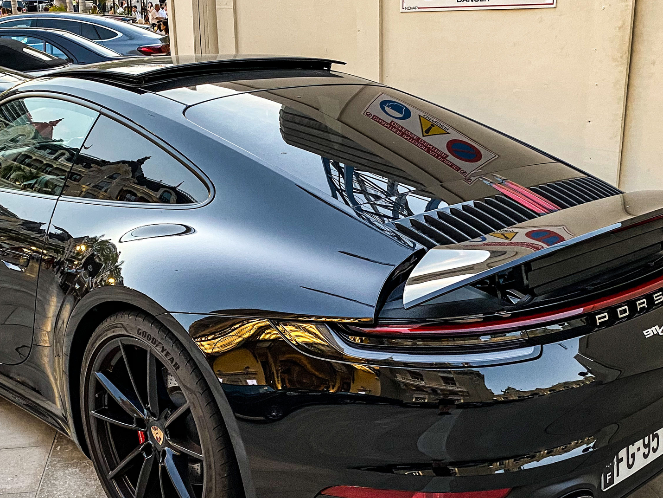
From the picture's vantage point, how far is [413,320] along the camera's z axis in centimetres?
216

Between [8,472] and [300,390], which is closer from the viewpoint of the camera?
[300,390]

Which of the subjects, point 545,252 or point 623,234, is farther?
point 623,234

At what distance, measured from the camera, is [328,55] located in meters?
6.09

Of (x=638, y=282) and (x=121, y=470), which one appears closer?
(x=638, y=282)

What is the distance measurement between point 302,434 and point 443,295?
512mm

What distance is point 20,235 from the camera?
3.22 meters

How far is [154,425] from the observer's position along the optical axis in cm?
270

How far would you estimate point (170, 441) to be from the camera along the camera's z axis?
2657 mm

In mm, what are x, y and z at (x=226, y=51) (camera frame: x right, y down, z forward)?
(-823, -1529, 7089)

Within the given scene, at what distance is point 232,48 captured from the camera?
22.9 feet

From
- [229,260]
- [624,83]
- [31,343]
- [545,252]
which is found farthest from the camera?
[624,83]

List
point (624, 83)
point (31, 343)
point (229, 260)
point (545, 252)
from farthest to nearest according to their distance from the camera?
point (624, 83) > point (31, 343) > point (229, 260) > point (545, 252)

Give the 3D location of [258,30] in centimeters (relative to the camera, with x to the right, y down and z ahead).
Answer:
(-54, -160, 670)

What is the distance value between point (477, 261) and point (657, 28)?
2598mm

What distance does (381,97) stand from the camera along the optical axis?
11.1 feet

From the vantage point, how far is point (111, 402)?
290 cm

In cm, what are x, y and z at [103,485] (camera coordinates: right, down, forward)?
(-79, 82, 303)

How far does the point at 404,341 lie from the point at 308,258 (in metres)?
0.36

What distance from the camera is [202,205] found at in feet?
8.74

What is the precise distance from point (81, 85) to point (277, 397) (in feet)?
5.26

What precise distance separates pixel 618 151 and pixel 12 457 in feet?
10.2

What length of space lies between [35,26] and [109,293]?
1399 cm
